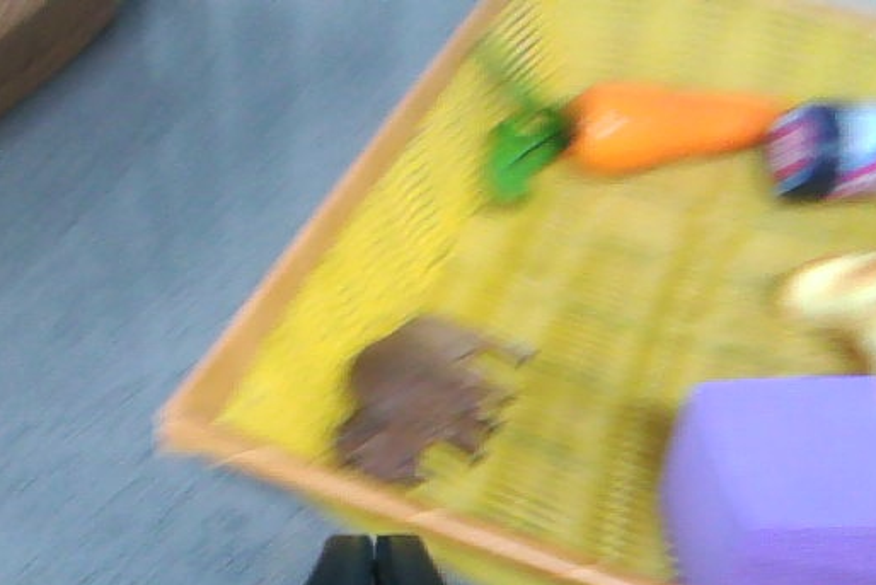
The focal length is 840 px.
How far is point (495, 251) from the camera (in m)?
0.402
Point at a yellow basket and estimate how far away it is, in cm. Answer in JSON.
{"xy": [634, 277], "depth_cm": 39.4}
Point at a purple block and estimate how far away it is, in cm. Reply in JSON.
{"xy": [793, 481], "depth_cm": 24.5}
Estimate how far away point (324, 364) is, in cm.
30.6
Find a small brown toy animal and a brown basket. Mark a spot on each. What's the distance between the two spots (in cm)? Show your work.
Small brown toy animal: at (418, 391), depth ≈ 29.8 cm
Brown basket: at (5, 46), depth ≈ 46.3 cm
Difference in the image plane ≈ 28.7 cm
Depth difference = 46.3 − 29.8 = 16.5 cm
Total distance = √(difference in the image plane² + depth difference²) = √(28.7² + 16.5²) = 33.1 cm
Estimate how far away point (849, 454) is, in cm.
25.2
